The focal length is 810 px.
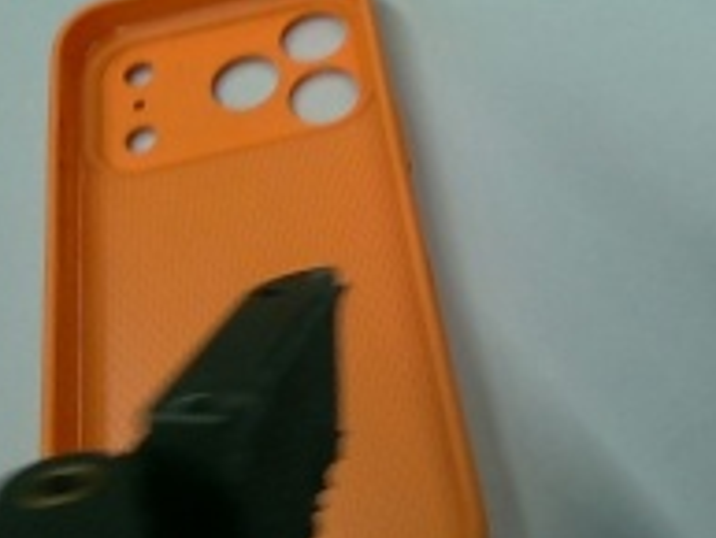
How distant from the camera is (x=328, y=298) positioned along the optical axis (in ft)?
0.308

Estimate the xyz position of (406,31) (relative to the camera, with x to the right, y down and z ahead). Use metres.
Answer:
(0.012, -0.059, 0.200)

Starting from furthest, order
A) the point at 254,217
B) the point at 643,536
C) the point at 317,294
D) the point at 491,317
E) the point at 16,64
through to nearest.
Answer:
the point at 16,64 → the point at 254,217 → the point at 491,317 → the point at 643,536 → the point at 317,294

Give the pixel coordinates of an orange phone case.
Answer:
[246,280]

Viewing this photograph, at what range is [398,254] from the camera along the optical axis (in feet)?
0.550

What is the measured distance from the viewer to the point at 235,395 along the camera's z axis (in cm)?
7.4

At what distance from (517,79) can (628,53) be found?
2.7 centimetres

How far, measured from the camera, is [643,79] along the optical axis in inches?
6.95

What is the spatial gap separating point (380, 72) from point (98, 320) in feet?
0.263

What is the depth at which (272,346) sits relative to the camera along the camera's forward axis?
82mm

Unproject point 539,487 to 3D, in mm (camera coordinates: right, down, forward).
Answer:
(33, 39, 141)

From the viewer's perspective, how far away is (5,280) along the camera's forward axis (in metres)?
0.191

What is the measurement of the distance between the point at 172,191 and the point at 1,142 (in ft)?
0.171

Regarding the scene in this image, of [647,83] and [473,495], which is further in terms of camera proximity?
[647,83]

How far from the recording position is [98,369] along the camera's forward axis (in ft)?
0.568

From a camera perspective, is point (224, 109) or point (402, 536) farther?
point (224, 109)

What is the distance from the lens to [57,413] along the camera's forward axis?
0.164 m

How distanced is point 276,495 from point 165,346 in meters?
0.099
